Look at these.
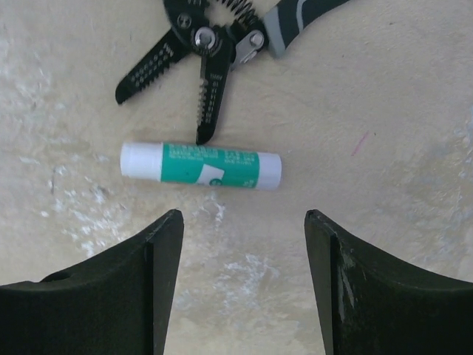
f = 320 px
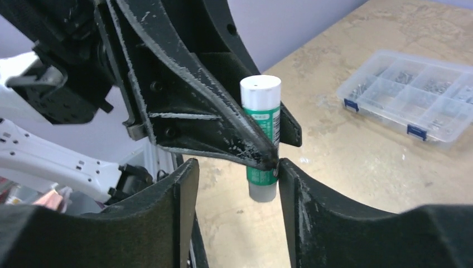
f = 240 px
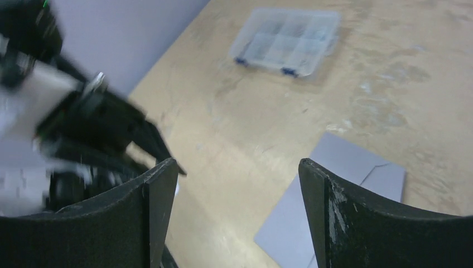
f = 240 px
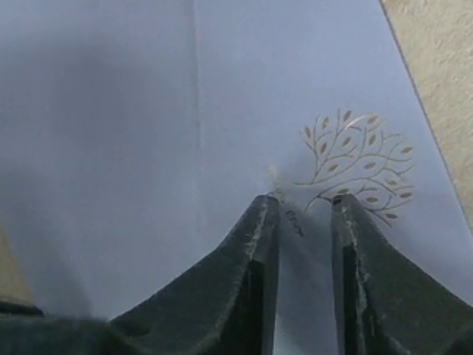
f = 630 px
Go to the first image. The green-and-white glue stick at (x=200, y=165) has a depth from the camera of 15.4 cm.
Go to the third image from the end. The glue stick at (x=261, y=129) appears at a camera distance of 11.9 cm.
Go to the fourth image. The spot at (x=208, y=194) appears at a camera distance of 15.8 cm.
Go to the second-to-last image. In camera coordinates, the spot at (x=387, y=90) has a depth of 39.2 cm.
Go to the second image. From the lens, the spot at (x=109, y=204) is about 44.5 cm away.
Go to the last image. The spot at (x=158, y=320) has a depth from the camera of 8.9 cm.
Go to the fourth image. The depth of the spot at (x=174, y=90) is 15.6 cm.
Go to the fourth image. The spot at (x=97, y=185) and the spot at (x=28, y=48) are 3.8 cm apart.
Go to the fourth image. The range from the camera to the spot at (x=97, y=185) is 16.3 cm.
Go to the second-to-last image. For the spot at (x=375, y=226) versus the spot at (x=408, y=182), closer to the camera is the spot at (x=375, y=226).
